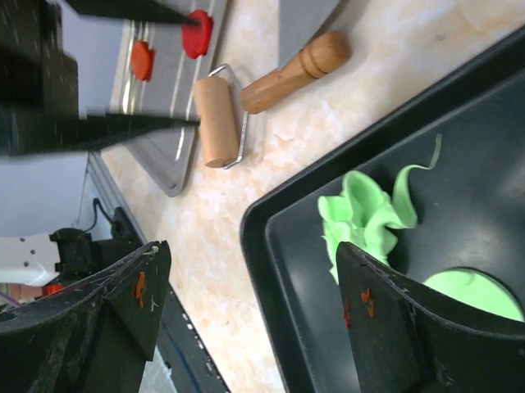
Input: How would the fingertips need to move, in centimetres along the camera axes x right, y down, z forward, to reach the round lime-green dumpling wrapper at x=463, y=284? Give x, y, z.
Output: (13.5, 3.5, 7.8)
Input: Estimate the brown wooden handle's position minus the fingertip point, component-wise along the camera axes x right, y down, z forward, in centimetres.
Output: (5.4, -13.3, 12.8)
